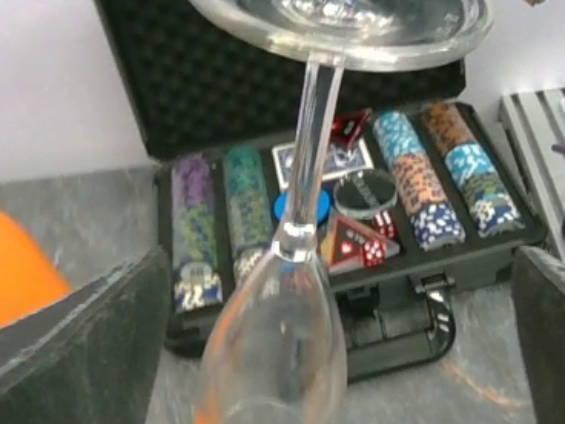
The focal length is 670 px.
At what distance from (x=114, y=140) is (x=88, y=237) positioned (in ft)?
0.50

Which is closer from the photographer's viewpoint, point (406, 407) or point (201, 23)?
point (406, 407)

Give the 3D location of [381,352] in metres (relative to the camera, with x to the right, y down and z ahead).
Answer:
(0.079, 0.110, 0.521)

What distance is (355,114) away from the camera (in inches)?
26.58

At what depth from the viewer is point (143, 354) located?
0.442 ft

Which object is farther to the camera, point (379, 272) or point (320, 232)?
point (320, 232)

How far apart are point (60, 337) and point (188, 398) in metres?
0.47

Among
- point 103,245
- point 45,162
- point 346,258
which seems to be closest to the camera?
point 346,258

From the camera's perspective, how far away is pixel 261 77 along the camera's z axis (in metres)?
0.65

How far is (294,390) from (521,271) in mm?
85

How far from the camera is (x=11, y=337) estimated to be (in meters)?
0.10

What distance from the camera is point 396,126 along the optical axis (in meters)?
0.65

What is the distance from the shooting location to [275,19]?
132mm

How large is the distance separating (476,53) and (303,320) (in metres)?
0.61

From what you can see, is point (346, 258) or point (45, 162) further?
point (45, 162)

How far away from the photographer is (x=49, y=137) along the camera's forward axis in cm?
81.3

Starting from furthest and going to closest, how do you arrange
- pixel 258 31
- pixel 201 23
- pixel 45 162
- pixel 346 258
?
1. pixel 45 162
2. pixel 201 23
3. pixel 346 258
4. pixel 258 31

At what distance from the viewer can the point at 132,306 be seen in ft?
0.42

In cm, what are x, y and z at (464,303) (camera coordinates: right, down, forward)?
(15.7, 7.9, 56.2)

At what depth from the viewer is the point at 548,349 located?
12.0cm

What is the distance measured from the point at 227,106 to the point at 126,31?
0.12 m

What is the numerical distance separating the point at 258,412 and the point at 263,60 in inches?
19.20

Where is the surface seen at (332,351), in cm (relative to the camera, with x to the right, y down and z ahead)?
(1.6, 4.2, 20.4)
